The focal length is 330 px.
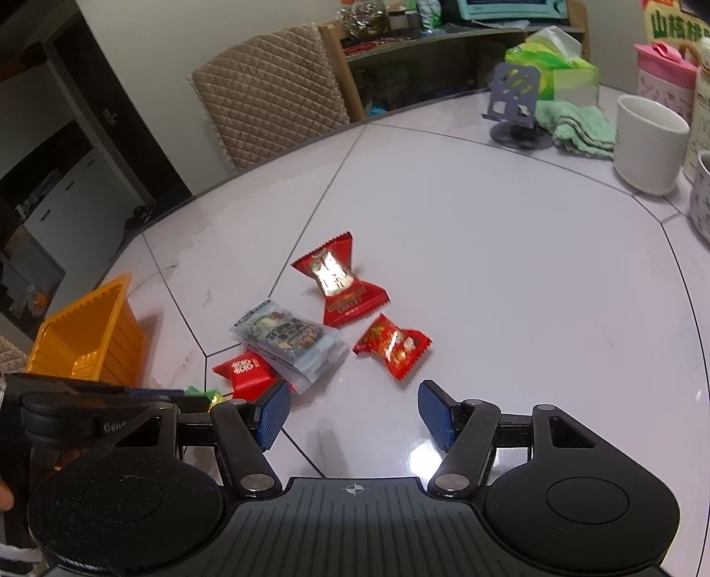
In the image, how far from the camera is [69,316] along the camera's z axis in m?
0.297

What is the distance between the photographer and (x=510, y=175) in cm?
29.9

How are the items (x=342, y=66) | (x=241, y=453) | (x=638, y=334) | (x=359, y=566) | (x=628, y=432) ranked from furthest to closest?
1. (x=342, y=66)
2. (x=638, y=334)
3. (x=628, y=432)
4. (x=241, y=453)
5. (x=359, y=566)

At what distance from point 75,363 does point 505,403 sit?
50.1cm

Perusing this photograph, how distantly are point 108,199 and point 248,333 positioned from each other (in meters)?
2.917

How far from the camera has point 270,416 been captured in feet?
0.353

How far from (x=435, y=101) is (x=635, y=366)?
49.4 centimetres

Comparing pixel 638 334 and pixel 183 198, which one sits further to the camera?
pixel 183 198

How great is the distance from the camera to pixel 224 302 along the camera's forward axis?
12.12 inches

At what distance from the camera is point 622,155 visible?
228 millimetres

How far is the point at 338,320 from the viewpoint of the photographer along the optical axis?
9.52 inches

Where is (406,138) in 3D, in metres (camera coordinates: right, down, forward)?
(0.068, -0.227, 0.402)

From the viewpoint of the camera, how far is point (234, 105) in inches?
33.69

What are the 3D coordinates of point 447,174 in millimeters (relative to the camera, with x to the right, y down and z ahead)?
(98, -142, 327)

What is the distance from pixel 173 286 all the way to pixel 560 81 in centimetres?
57.3

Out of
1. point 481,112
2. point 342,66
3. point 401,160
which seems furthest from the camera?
point 342,66

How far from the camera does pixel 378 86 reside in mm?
1043

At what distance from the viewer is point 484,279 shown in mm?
235

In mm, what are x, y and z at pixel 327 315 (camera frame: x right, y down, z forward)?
(-20, 6, 238)

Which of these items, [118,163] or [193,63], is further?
[118,163]

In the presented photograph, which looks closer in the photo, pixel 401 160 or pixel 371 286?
pixel 371 286

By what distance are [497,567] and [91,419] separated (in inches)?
6.34

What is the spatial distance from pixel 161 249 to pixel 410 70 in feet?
3.767
